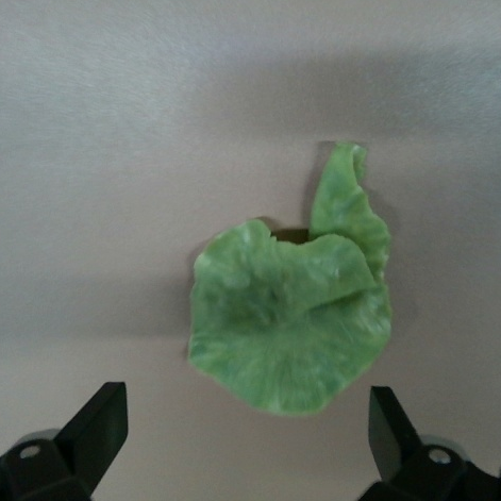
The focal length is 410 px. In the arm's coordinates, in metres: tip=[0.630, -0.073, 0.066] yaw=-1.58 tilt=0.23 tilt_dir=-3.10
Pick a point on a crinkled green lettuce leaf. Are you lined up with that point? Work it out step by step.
Crinkled green lettuce leaf: at (290, 317)
Where the gripper would land: (253, 328)
Error right in the picture: about 0.020 m
Error up in the picture: about 0.006 m
Picture right, in the arm's axes = (cos(yaw), sin(yaw)) = (cos(-1.58), sin(-1.58)) = (-0.009, -1.000)
Picture up, in the arm's axes = (-sin(yaw), cos(yaw)) = (1.000, -0.009)
Move = error right * picture right + error up * picture up = 0.020 * (-0.009, -1.000) + 0.006 * (1.000, -0.009) = (0.006, -0.020) m
Goal = tip + move = (0.630, -0.073) + (0.006, -0.020) = (0.636, -0.093) m
Distance to move = sqrt(0.006^2 + (-0.020)^2) = 0.021 m
Lined up (within 0.02 m)? 0.021 >= 0.02, so no
